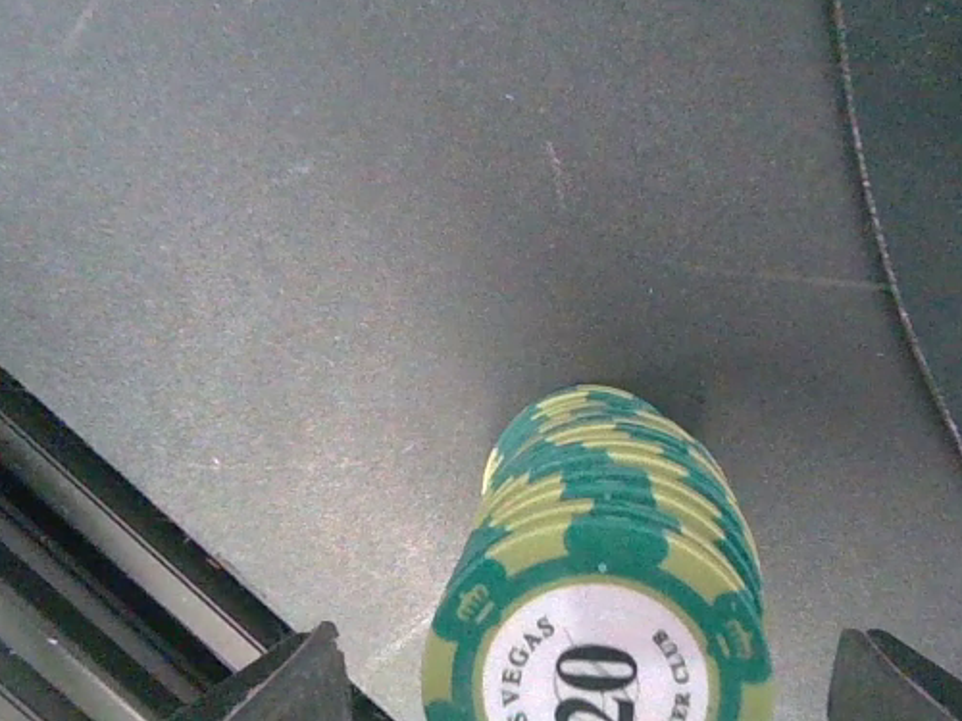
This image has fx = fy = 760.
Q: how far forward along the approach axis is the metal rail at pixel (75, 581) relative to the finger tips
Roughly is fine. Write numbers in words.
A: five centimetres
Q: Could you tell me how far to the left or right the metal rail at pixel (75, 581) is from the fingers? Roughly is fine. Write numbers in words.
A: eleven centimetres left
